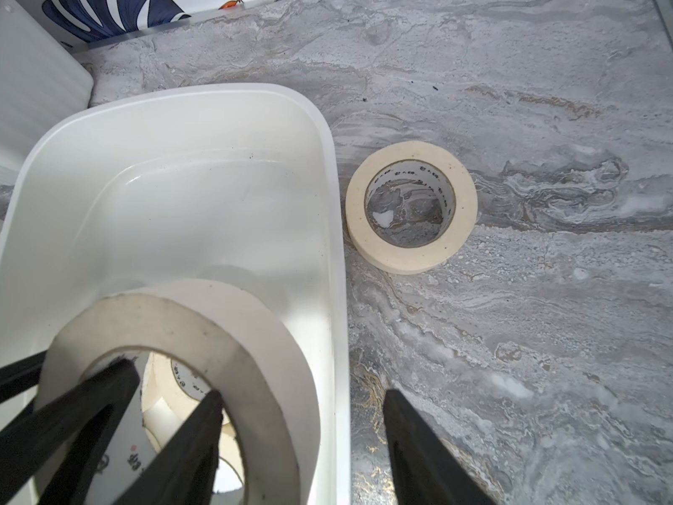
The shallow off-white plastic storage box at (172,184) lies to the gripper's left.
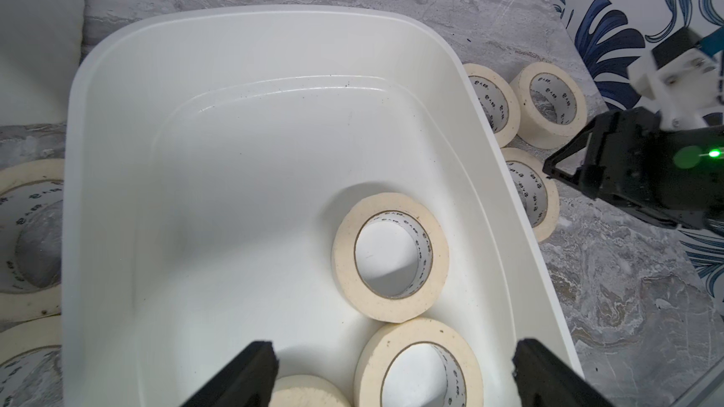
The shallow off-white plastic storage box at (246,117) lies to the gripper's left.
